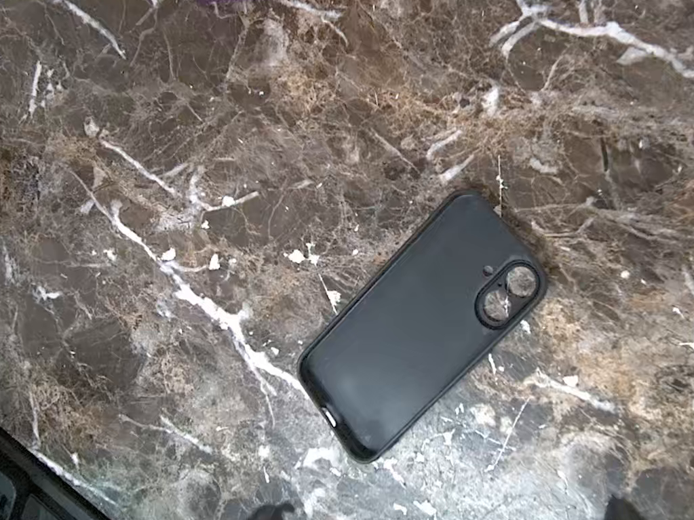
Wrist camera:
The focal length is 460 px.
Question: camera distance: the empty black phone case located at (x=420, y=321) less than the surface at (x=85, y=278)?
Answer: Yes

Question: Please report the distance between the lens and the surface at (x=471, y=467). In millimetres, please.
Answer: 238 millimetres

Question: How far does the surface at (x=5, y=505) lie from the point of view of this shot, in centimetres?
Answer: 39.8 centimetres

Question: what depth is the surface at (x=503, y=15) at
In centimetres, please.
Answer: 24.4 centimetres

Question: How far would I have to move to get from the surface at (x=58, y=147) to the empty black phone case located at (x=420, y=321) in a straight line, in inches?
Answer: 12.6 inches

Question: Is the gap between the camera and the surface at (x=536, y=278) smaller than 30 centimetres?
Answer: Yes

